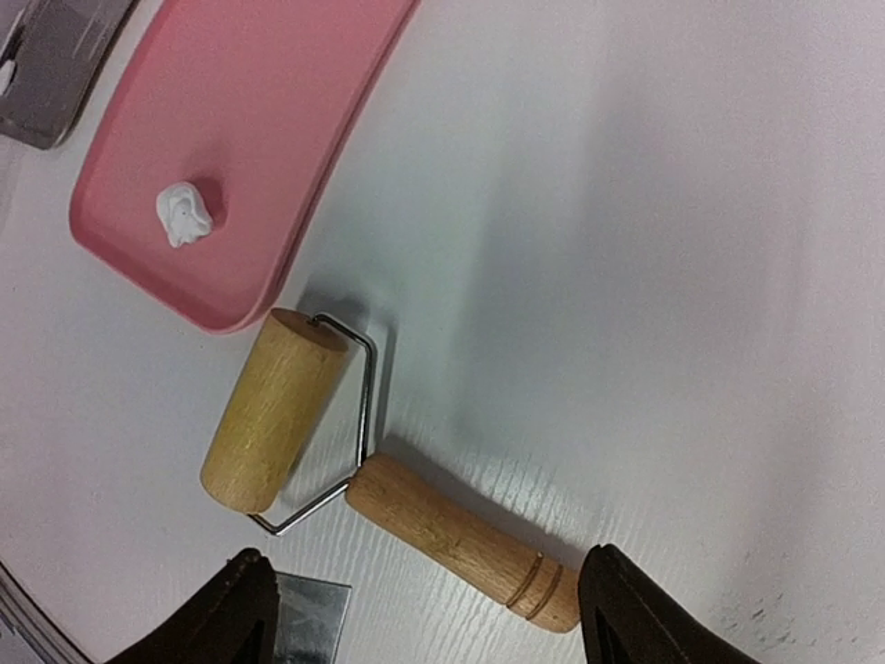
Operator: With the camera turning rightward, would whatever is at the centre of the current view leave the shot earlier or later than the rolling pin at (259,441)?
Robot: later
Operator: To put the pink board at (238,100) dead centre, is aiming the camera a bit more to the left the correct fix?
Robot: yes
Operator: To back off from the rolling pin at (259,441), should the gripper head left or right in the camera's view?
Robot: right
